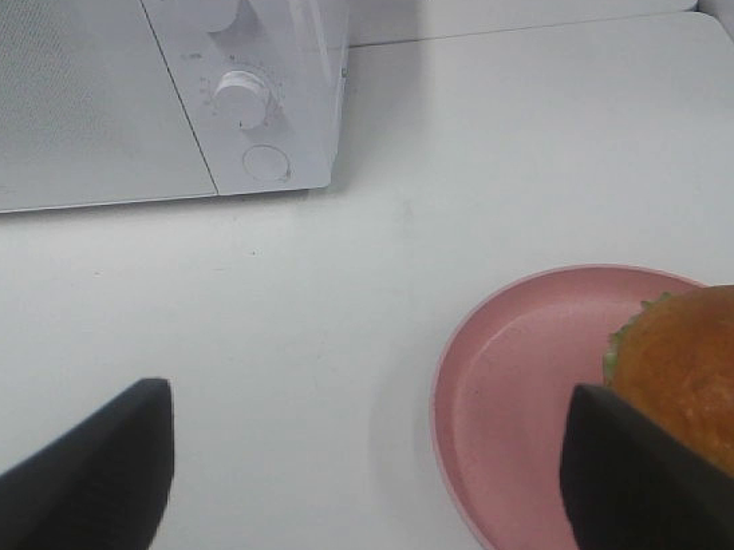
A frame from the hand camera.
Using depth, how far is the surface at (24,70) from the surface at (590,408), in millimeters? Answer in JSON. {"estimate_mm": 462}
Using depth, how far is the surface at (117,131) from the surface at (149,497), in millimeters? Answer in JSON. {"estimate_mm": 431}
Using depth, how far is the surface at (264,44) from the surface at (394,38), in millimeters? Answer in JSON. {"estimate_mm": 289}
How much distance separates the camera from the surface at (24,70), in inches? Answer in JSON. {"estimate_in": 17.8}
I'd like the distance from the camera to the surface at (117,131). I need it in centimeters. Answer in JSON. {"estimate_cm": 48.9}
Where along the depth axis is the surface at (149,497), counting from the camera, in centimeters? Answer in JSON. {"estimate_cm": 10.8}
